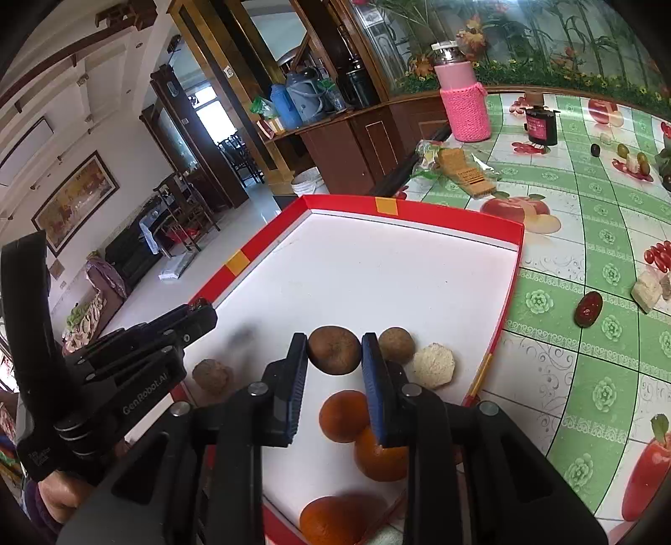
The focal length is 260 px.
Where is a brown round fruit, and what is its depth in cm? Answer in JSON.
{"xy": [334, 347], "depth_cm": 10.9}
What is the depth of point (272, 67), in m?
1.528
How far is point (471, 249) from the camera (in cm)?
19.2
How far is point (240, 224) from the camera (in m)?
2.831
